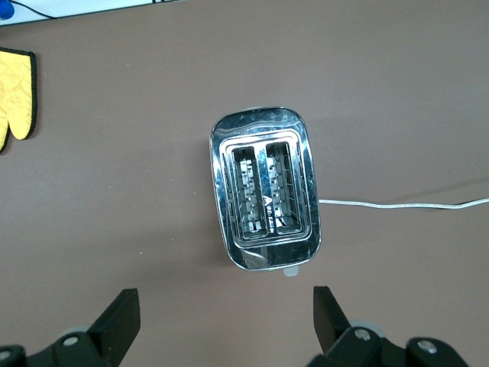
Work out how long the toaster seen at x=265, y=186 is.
My estimate is 24.6 cm.

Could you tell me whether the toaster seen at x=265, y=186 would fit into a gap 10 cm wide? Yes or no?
No.

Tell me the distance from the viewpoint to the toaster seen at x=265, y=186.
I'd say 44.6 cm.

